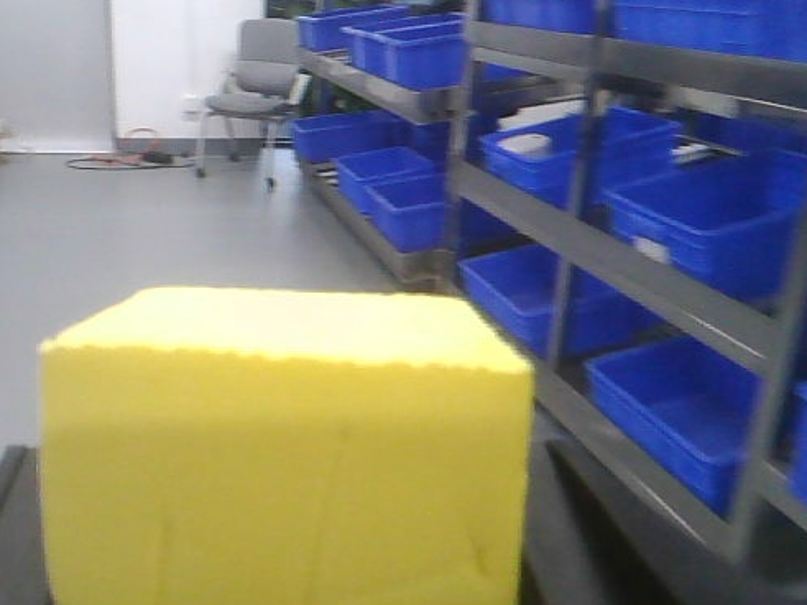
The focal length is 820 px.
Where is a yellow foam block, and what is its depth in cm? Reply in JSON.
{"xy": [286, 471], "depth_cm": 7.7}
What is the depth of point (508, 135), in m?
2.245
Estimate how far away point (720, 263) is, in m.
1.477
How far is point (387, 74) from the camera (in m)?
2.738
